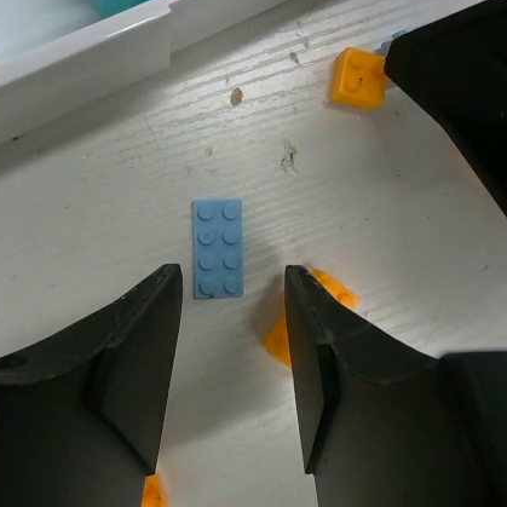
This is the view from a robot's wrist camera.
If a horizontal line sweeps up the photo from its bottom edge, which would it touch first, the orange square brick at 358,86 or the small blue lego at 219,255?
the small blue lego
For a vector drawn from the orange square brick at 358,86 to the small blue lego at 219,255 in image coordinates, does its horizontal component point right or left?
left
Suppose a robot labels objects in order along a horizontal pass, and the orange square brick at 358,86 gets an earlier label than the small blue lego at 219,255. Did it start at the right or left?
right
